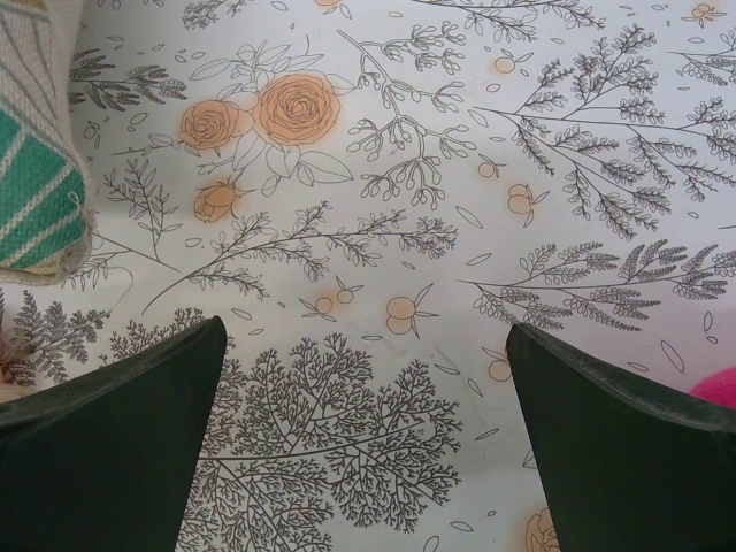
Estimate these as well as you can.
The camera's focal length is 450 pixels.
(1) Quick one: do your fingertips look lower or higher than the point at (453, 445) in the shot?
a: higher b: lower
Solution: a: higher
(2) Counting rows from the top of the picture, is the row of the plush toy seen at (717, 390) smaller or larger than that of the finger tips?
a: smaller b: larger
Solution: b: larger
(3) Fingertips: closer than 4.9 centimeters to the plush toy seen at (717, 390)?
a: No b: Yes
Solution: a: No
